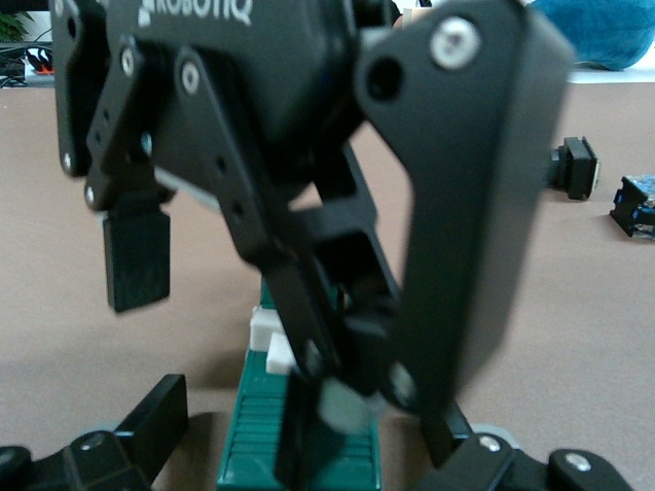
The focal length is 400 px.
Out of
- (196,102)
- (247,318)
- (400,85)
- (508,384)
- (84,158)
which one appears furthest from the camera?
(247,318)

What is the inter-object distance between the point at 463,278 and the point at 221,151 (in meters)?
0.06

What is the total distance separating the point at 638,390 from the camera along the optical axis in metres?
0.16

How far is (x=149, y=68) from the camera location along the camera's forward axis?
0.10 meters

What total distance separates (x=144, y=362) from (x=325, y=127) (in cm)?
14.0

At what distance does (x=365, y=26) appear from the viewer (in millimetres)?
83

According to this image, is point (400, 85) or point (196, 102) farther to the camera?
point (196, 102)

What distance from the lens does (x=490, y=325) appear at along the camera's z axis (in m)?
0.08

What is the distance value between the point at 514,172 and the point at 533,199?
0.01 m

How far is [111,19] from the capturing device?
11.1 centimetres

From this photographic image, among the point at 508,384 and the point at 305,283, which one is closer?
the point at 305,283

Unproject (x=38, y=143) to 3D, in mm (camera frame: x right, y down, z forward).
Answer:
(-302, -106, 416)

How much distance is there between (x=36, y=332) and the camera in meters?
0.19

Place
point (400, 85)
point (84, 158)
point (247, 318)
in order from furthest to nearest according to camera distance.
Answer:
point (247, 318)
point (84, 158)
point (400, 85)

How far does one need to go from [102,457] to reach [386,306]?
8.1 centimetres

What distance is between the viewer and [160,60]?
0.10 meters

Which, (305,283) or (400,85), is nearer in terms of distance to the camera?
(400,85)

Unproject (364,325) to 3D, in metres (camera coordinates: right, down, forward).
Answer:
(0.008, 0.018, 0.089)

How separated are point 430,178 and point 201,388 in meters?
0.14

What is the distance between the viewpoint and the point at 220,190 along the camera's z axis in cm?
9.1

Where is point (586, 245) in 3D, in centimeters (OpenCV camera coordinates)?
(16.5, 0.0, 25.0)

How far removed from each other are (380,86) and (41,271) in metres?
0.24

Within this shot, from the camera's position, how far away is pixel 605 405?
0.15 metres
